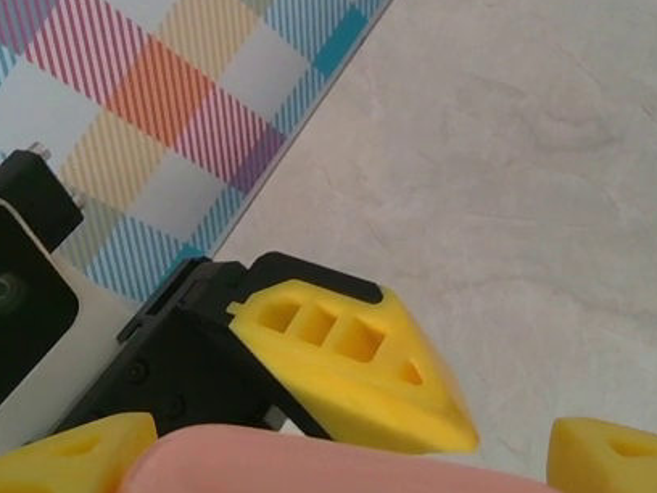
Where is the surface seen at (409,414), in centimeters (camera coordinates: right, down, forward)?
(1.8, 3.7, 14.0)

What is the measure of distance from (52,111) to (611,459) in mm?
634

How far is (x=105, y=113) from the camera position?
64.0 centimetres

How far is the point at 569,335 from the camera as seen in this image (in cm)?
41.1

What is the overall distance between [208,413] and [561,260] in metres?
0.328

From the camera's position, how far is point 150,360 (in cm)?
16.7

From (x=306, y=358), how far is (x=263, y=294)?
25 mm

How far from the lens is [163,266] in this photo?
757 millimetres

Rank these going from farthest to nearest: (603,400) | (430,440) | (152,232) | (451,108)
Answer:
1. (152,232)
2. (451,108)
3. (603,400)
4. (430,440)

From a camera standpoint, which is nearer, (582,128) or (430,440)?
(430,440)

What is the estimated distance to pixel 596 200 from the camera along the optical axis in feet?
1.423

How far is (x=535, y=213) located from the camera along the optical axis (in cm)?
46.1

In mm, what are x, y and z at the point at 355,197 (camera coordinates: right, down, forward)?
(25, -46, 589)

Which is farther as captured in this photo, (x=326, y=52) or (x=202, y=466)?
(x=326, y=52)

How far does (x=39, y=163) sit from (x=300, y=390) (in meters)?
0.081

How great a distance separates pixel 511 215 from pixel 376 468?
43.0 centimetres

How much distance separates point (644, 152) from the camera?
424 mm

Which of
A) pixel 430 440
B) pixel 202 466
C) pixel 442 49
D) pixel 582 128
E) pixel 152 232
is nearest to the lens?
pixel 202 466

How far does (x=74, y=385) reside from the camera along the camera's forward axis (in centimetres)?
16.5

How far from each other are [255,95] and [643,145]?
43.6cm

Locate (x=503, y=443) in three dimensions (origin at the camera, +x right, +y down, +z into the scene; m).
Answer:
(0.113, 0.128, 0.413)

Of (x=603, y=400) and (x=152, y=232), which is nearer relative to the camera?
(x=603, y=400)

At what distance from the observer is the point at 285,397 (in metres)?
0.166
